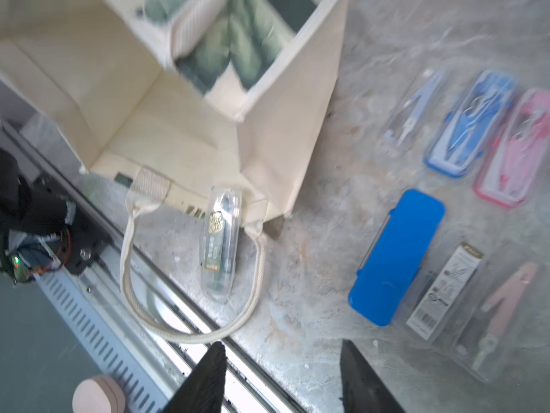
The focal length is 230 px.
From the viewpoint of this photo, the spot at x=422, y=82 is 0.346 metres away.
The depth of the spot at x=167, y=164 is 0.316 metres.
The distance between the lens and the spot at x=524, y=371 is 0.224 metres.
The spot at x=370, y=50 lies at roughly 0.380 metres from the camera.
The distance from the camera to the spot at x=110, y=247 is 0.355 metres.
